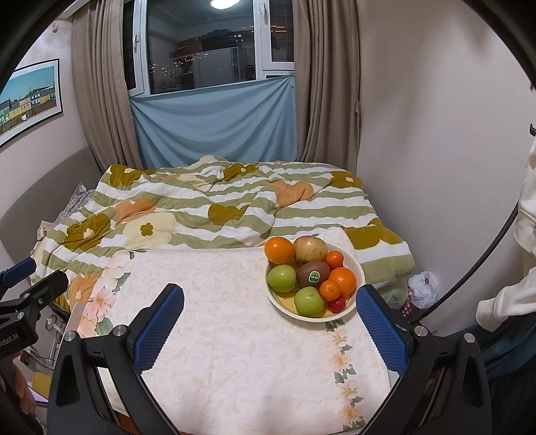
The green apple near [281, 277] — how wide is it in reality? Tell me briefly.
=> Best guess: 5.2cm.
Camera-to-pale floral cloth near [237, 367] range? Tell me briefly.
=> Depth: 27.4cm.
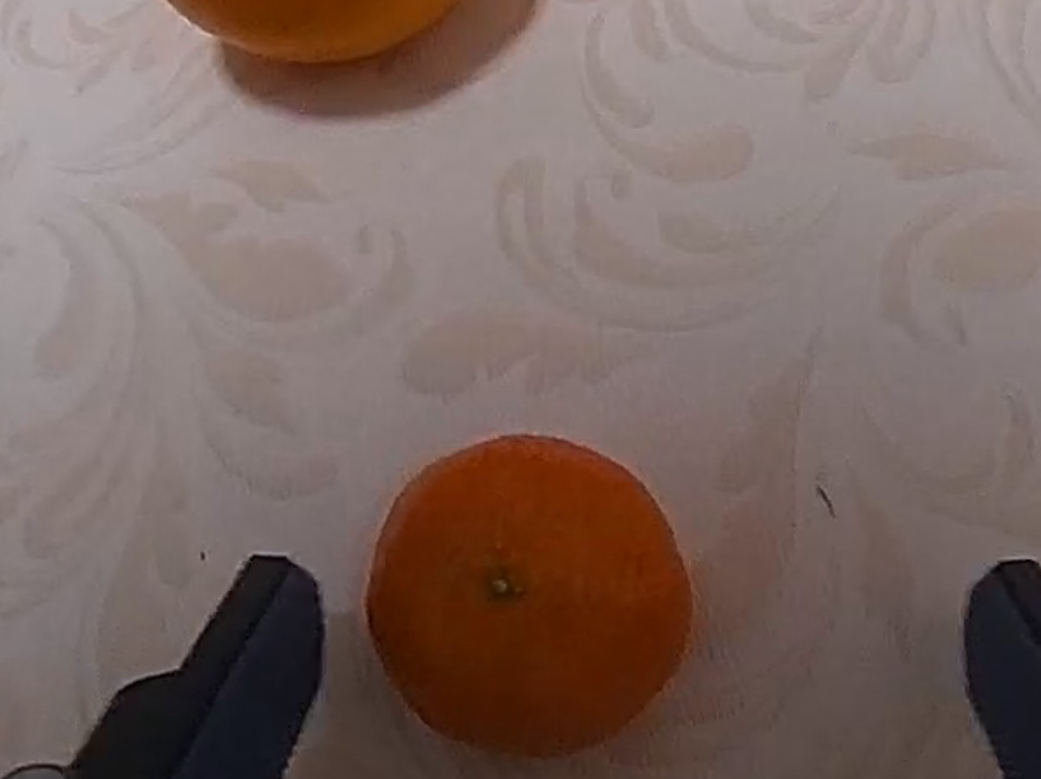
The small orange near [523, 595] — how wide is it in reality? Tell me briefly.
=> Best guess: 3.3cm.
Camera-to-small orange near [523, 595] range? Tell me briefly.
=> Depth: 10.3cm.
